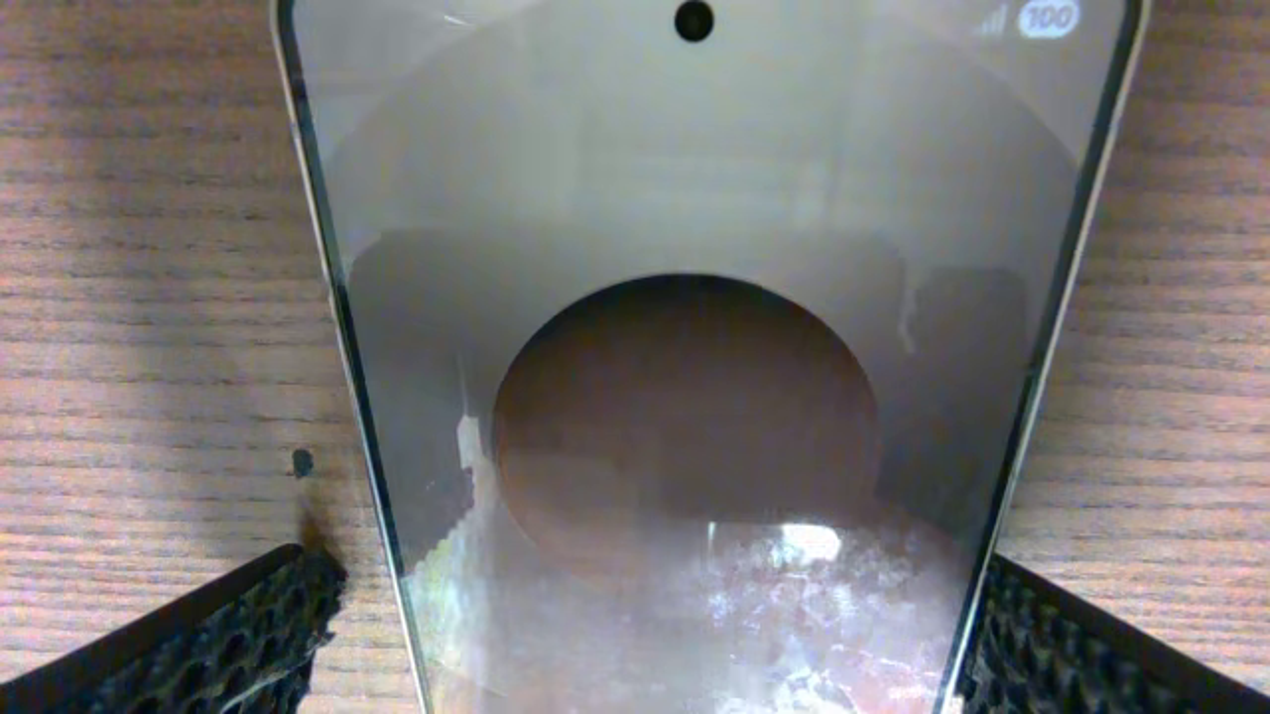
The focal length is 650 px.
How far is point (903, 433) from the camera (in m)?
0.078
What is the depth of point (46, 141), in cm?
7.0
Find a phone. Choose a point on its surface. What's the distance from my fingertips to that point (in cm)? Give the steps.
Where the fingertips would meet: pixel (633, 585), depth ~ 9.5 cm
Phone: pixel (683, 397), depth ~ 7.7 cm
Forward = object depth - fingertip depth = 7.7 - 9.5 = -1.8 cm
Right of the fingertips ~ 0.6 cm
Down from the fingertips ~ -2.9 cm
Distance = sqrt(forward**2 + right**2 + down**2) = sqrt((-1.8)**2 + 0.6**2 + (-2.9)**2) = 3.5 cm
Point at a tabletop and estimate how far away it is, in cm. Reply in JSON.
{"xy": [137, 298], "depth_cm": 7.7}
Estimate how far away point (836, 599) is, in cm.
8.9
